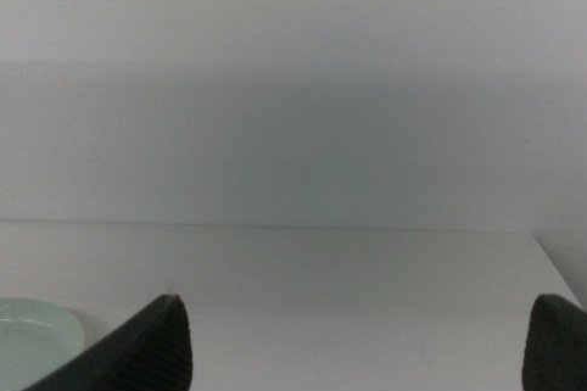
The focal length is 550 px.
* **the green bowl at (1, 348) left or right of hand:** Left.
* **the green bowl at (1, 348) forward separation from fingertips along the gripper's axis:** 260 millimeters.
* **the green bowl at (1, 348) height off gripper centerline, wrist view:** 195 millimeters down.
